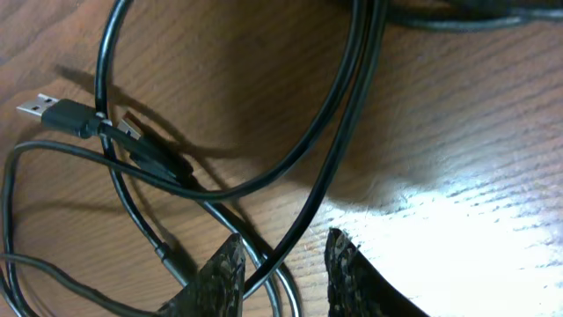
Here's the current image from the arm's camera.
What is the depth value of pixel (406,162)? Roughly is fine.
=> ~0.10 meters
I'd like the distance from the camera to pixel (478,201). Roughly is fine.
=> ~0.10 meters
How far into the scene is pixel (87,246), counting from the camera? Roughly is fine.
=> ~0.17 meters
